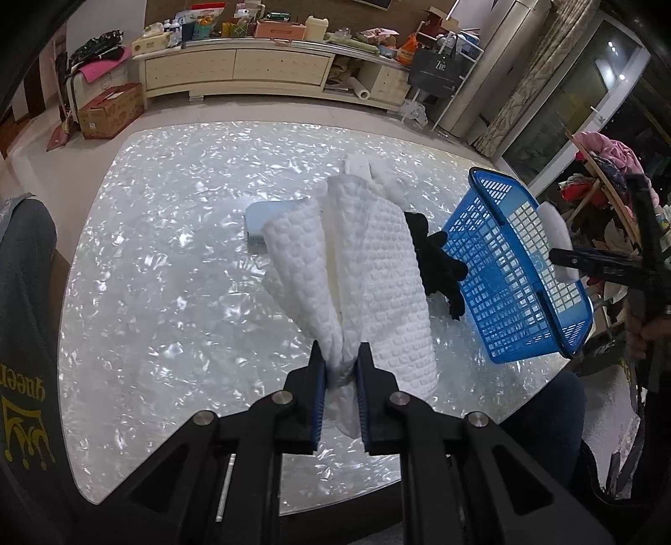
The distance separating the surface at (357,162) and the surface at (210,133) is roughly 27 cm.
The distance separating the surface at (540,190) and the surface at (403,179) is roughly 200 cm.
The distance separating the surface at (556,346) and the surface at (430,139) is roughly 185 cm.
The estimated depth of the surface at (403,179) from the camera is 44 cm.
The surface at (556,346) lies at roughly 20 cm from the camera.
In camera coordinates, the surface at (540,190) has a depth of 156 cm.
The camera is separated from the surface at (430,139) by 161 cm.
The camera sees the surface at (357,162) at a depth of 40 cm.
